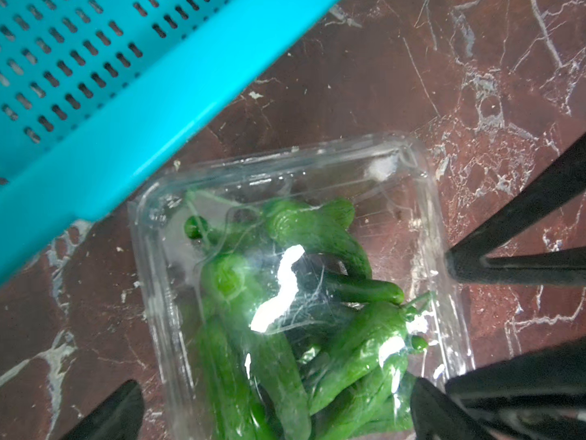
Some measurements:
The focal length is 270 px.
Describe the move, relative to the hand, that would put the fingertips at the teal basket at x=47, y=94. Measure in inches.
left by 5, up by 3, forward by 4
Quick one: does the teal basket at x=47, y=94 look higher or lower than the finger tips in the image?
higher
